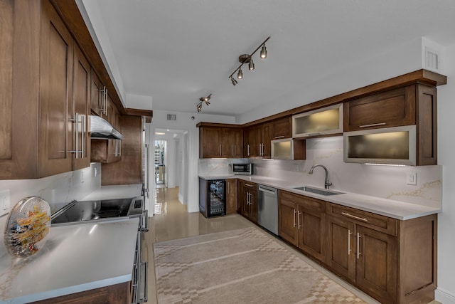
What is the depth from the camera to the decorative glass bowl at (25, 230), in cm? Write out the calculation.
Edge pixels: (28, 196), (28, 256)
Physical span across the line of sight ≈ 32.2 cm
Span in the image = 256 - 196 = 60 px
Focal length ≈ 210 px
Distance = focal length × physical span / span in the image = 210 × 32.2 / 60 = 112.7 cm
